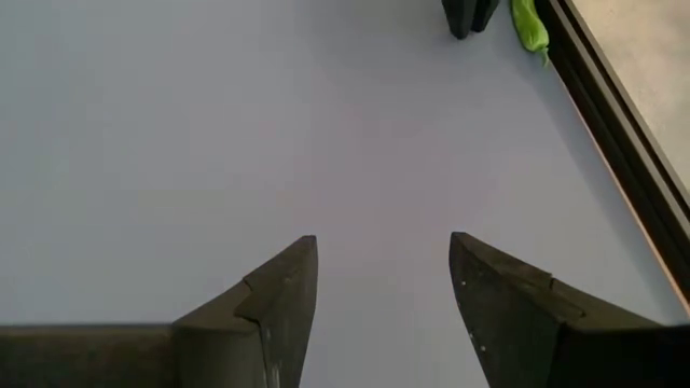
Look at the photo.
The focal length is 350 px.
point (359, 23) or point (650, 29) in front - point (359, 23)
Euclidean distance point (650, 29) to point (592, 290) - 1.626 m
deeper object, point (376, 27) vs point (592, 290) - point (376, 27)
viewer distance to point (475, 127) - 0.218 m
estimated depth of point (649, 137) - 0.219 m
